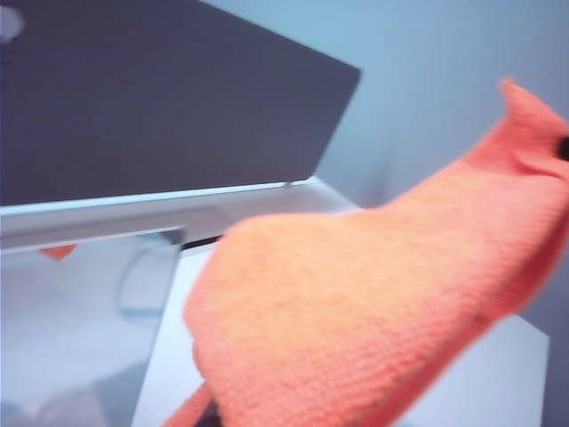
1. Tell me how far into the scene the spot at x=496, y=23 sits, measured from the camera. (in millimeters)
Roughly 1077 millimeters
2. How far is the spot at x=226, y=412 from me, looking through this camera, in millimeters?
Roughly 78 millimeters
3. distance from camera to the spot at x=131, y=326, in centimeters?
Roughly 26.2 centimeters
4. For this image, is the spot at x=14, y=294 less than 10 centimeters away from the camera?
No
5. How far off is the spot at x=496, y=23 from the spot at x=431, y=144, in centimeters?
Roughly 35.0 centimeters
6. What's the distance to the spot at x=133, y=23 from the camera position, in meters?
Roughly 0.501 meters
